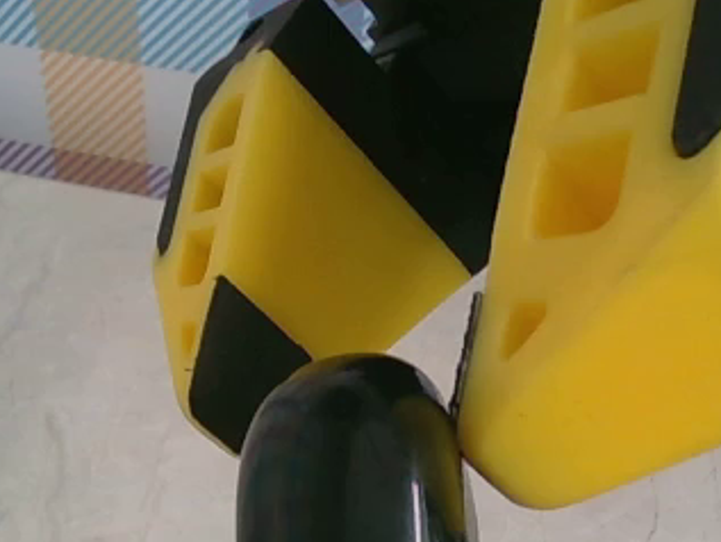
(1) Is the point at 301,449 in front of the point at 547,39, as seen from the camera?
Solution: Yes.
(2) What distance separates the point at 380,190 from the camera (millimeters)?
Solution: 156mm.
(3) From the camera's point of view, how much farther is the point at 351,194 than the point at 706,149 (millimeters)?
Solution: 75mm.
